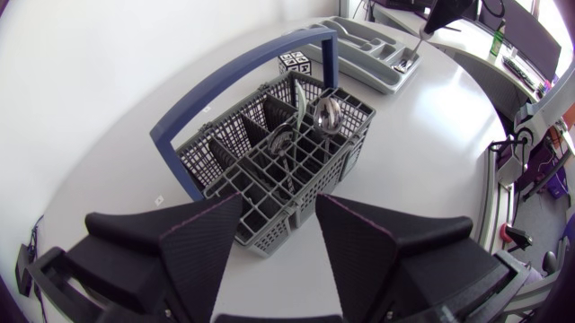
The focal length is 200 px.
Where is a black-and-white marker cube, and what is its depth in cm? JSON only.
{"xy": [294, 62], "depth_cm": 42.4}
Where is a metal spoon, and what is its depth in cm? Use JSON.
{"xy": [328, 115], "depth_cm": 19.7}
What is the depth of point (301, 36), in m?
0.169
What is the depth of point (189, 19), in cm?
53.0
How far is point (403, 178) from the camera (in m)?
0.295
